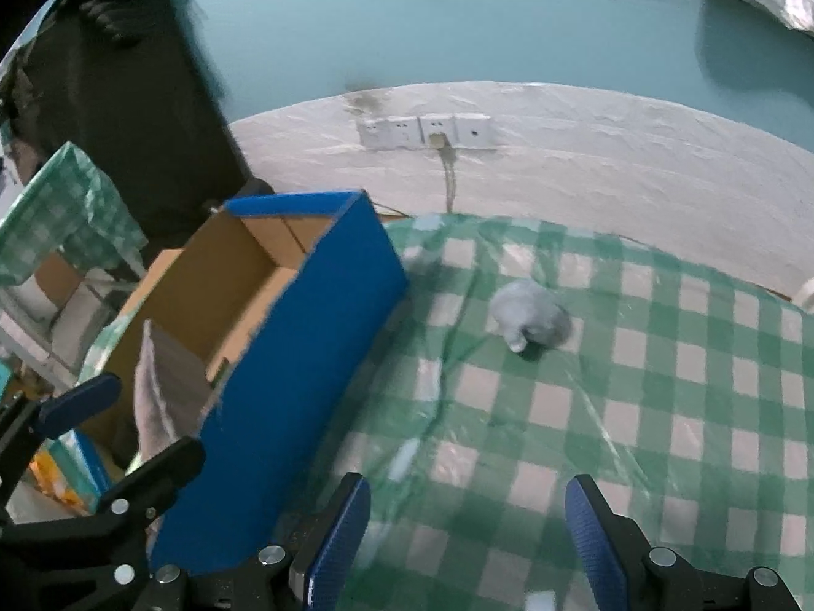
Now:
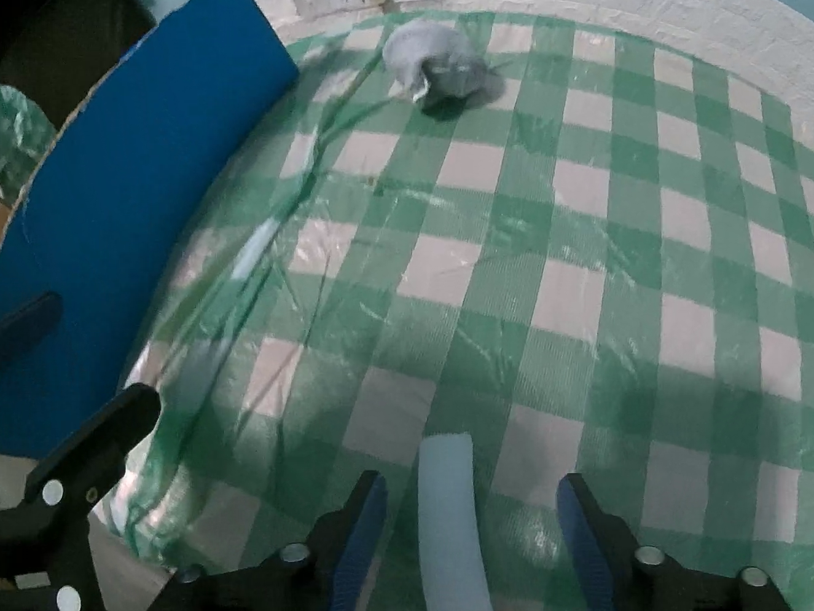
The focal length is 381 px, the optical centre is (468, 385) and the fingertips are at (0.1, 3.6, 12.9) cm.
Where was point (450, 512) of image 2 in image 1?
out of view
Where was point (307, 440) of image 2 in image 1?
[453, 590]
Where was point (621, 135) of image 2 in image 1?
[651, 370]
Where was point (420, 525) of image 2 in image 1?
out of view
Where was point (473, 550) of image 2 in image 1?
out of view
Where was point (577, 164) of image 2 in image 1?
[619, 402]
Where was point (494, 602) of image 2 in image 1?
out of view
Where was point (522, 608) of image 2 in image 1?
out of view
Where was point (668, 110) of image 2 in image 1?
[686, 339]
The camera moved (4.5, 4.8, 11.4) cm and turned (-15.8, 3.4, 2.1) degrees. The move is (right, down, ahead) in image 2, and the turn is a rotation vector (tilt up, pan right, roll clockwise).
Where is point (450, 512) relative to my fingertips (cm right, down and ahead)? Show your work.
Match in image 1: out of view, so can't triangulate
Depth ≈ 11.9 cm
Right of the camera = (x - centre x) × depth / focal length = (450 - 468) × 11.9 / 381 = -0.6 cm
Down from the camera = (y - centre y) × depth / focal length = (512 - 385) × 11.9 / 381 = 4.0 cm
Offset = (right, down, depth) - fingertips = (-0.6, 4.0, 11.9) - (0.1, 3.6, 12.9) = (-0.7, 0.4, -1.0) cm
Between the fingers? yes
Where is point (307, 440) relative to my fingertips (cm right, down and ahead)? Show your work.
Match in image 1: (453, 590)
Lens distortion: too large to triangulate
Depth ≈ 14.1 cm
Right of the camera ≈ -6.4 cm
Down from the camera ≈ 2.2 cm
Offset = (right, down, depth) - fingertips = (-6.4, 2.2, 14.1) - (0.1, 3.6, 12.9) = (-6.5, -1.4, 1.2) cm
Between the fingers? no
